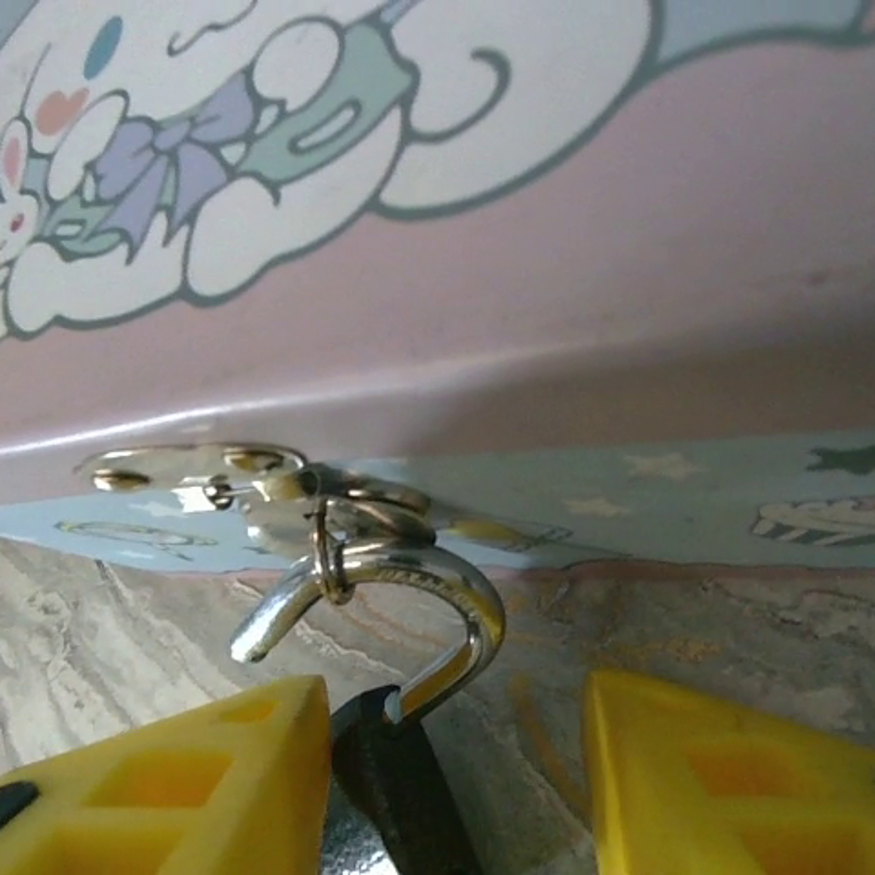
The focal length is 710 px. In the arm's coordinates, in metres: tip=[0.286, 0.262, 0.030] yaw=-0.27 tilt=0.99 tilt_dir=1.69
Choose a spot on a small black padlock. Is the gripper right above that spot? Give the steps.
Small black padlock: pixel (392, 802)
Where the gripper would land: (505, 714)
Offset right in the image: about -0.010 m
Offset up in the image: about -0.011 m
Image right, in the arm's axes = (cos(yaw), sin(yaw)) = (cos(-0.27), sin(-0.27)) = (0.964, -0.267)
Image up, in the arm's axes = (-sin(yaw), cos(yaw)) = (0.267, 0.964)
Move = offset right * image right + offset up * image up = -0.010 * (0.964, -0.267) + (-0.011) * (0.267, 0.964) = (-0.013, -0.008) m
Target = tip + move = (0.286, 0.262) + (-0.013, -0.008) = (0.273, 0.254) m
Distance to move = sqrt((-0.013)^2 + (-0.008)^2) = 0.015 m
Lined up (within 0.02 m)? 0.015 < 0.02, so yes
